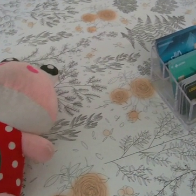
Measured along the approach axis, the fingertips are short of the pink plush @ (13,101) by 13 centimetres.
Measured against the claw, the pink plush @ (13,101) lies left.
